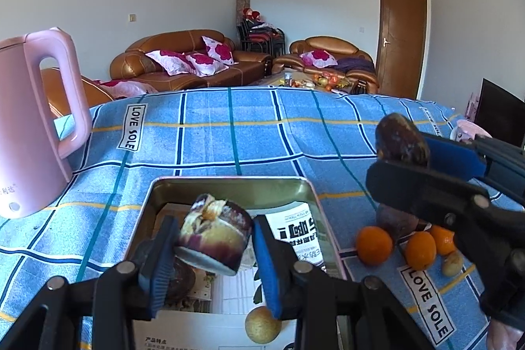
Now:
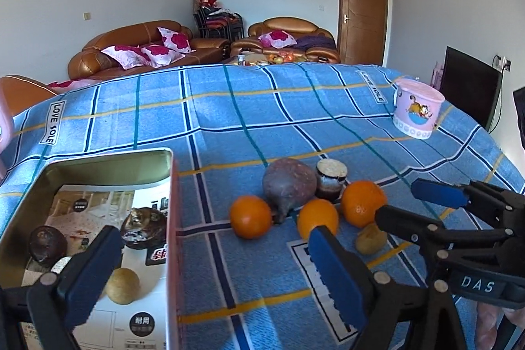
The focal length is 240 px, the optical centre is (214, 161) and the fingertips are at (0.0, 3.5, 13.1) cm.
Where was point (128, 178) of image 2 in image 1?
[246, 201]
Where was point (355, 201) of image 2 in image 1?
[444, 233]
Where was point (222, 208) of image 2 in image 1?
[343, 237]
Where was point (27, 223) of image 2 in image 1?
[132, 247]
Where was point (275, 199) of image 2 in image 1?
[391, 230]
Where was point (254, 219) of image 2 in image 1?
[380, 247]
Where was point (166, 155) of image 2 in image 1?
[299, 183]
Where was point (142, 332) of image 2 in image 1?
out of view
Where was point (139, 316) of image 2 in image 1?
[291, 346]
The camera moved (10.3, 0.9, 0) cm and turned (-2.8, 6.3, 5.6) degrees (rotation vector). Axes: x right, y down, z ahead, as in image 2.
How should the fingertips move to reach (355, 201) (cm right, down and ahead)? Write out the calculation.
Match in image 1: (444, 233)
Lens distortion: too large to triangulate
Depth by eye: about 18.0 cm
Right of the camera: about 12.2 cm
Down from the camera: about 3.5 cm
Offset = (right, down, depth) - fingertips = (12.2, 3.5, 18.0) - (0.0, 3.5, 13.1) = (12.2, 0.0, 4.9) cm
If I closed now, would that point be between the fingertips? no
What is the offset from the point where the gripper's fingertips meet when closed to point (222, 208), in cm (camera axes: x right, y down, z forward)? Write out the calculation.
Match in image 1: (343, 237)
Lens distortion: too large to triangulate
Depth by eye: about 21.8 cm
Right of the camera = (x - centre x) * depth / focal length = (222 - 214) * 21.8 / 240 = 0.7 cm
Down from the camera = (y - centre y) * depth / focal length = (208 - 161) * 21.8 / 240 = 4.3 cm
Offset = (right, down, depth) - fingertips = (0.7, 4.3, 21.8) - (0.0, 3.5, 13.1) = (0.7, 0.8, 8.7) cm
If I closed now, would that point be between the fingertips? no
